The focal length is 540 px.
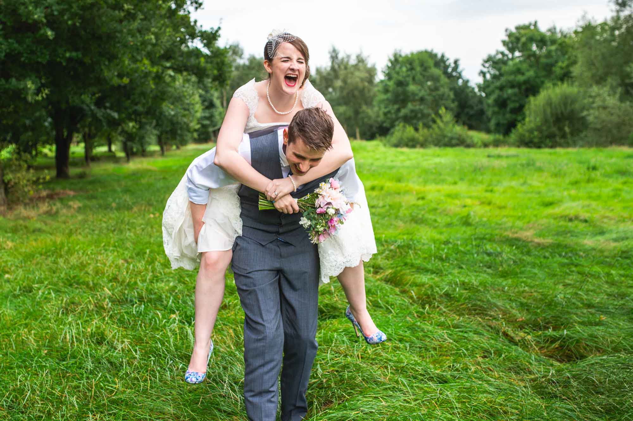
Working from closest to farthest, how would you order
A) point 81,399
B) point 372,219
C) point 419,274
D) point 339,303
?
point 81,399, point 339,303, point 419,274, point 372,219

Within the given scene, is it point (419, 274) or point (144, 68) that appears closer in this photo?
point (419, 274)

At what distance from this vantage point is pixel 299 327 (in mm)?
3350

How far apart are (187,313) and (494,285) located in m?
3.64

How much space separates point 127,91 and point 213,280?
16486 mm

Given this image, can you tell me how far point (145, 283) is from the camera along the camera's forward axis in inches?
245

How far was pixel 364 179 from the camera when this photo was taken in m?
18.6

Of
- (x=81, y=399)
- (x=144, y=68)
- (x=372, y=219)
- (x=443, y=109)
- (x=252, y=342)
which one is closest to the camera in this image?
(x=252, y=342)

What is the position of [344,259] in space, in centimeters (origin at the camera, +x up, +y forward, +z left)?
(-32, 350, -18)

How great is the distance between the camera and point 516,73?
5788 centimetres

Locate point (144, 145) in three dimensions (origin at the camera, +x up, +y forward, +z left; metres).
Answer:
(4.90, 40.31, 12.89)

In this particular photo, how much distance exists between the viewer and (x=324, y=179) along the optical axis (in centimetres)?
335

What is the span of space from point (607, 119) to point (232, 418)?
39.8 metres

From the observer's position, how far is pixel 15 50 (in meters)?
11.1

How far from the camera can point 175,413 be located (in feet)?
12.2

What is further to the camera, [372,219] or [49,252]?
[372,219]

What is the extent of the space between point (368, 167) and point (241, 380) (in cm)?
1889

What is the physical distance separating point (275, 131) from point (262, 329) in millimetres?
1189

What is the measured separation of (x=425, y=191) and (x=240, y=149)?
41.2 ft

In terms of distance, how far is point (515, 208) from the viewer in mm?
12062

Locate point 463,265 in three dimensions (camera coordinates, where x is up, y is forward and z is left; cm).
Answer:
(-75, 737, -201)

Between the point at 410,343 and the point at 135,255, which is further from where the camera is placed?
the point at 135,255

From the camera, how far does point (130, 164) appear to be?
38750 millimetres
